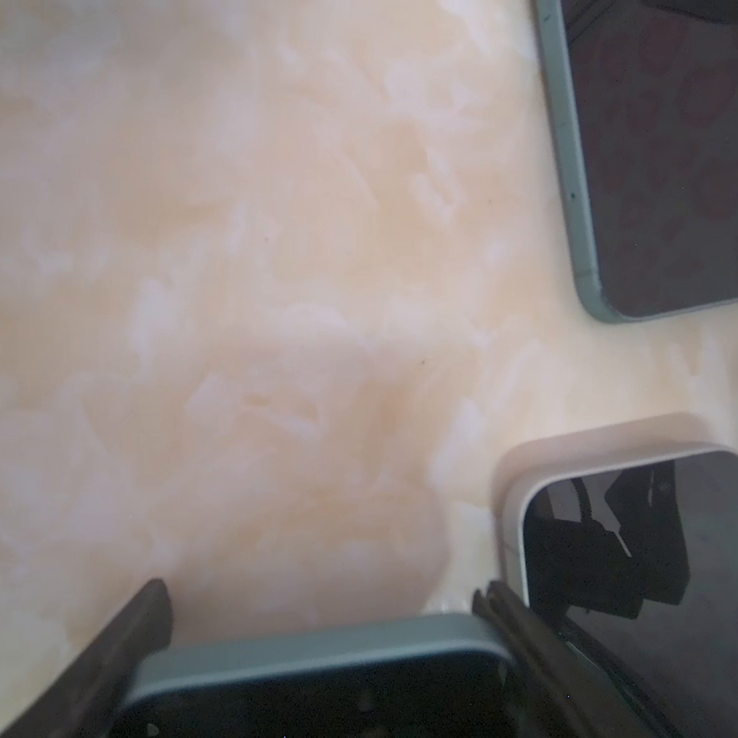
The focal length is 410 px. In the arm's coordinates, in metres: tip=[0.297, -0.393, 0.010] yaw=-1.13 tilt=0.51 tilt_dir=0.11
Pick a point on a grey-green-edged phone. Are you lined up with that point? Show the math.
Grey-green-edged phone: at (666, 75)
Spot straight below the gripper: (313, 596)
Offset right in the picture ≈ 0.089 m
Offset up in the picture ≈ 0.121 m
Picture right, in the arm's axes = (cos(yaw), sin(yaw)) = (cos(-1.13), sin(-1.13)) = (0.427, -0.904)
Picture up, in the arm's axes = (-sin(yaw), cos(yaw)) = (0.904, 0.427)
Move = offset right · picture right + offset up · picture up = 0.089 · (0.427, -0.904) + 0.121 · (0.904, 0.427) = (0.147, -0.029) m
Target = tip + move = (0.297, -0.393) + (0.147, -0.029) = (0.444, -0.422) m
Length of the move = √(0.147² + (-0.029)²) = 0.150 m
Lined up (within 0.02 m)? 0.150 ≥ 0.02, so no
